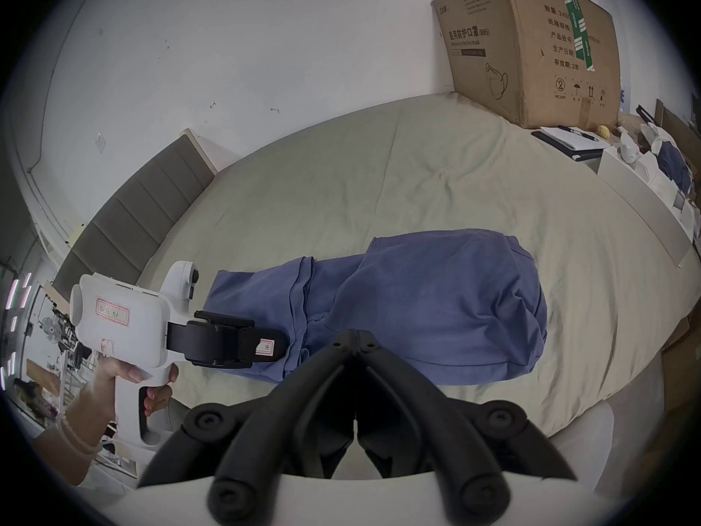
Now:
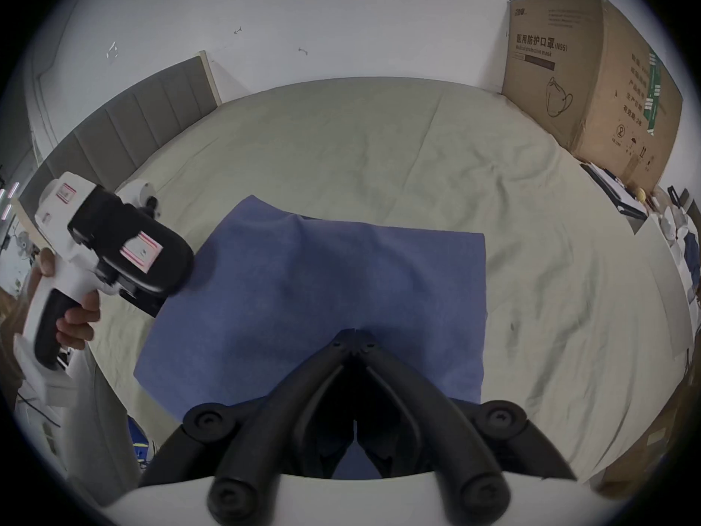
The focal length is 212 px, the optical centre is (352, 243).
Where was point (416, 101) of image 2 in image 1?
[379, 132]
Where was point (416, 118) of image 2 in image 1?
[379, 151]
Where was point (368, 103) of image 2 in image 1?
[341, 147]
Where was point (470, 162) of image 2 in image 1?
[423, 176]
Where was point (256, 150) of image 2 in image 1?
[267, 212]
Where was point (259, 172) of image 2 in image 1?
[274, 229]
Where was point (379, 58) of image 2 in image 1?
[340, 97]
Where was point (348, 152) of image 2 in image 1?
[333, 198]
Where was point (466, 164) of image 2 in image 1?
[419, 179]
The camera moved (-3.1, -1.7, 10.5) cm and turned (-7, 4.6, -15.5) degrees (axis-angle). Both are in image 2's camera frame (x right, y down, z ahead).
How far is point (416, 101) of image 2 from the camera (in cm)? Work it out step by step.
Same point in image 1: (379, 132)
Lens distortion: too large to triangulate
Estimated depth ≈ 44.9 cm
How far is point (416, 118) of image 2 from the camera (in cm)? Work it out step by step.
Same point in image 1: (379, 151)
Lens distortion: too large to triangulate
Estimated depth ≈ 36.3 cm
